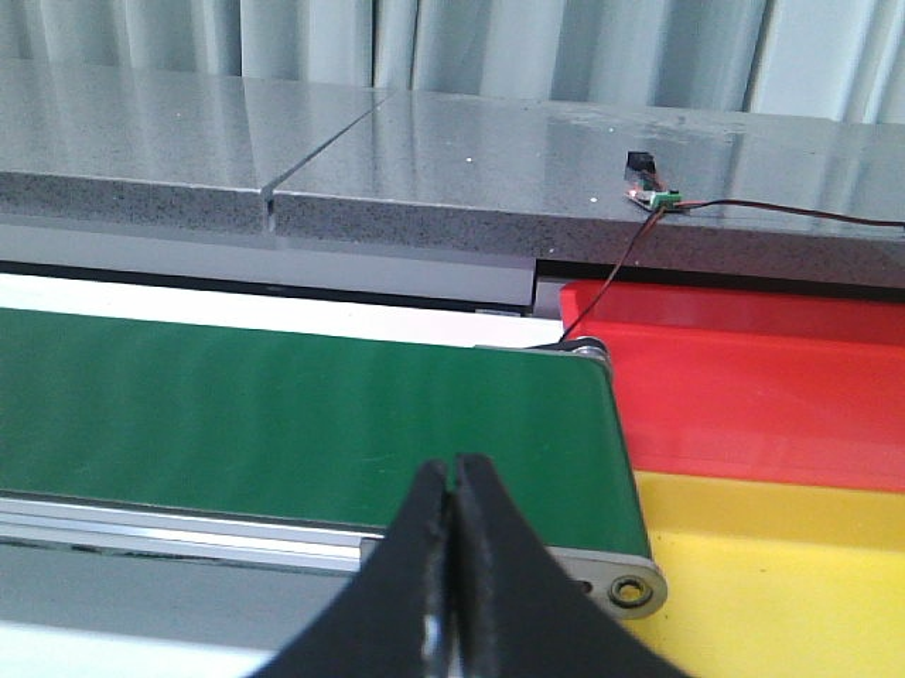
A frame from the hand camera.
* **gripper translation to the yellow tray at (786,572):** Right by 16 centimetres / down by 17 centimetres / forward by 18 centimetres.
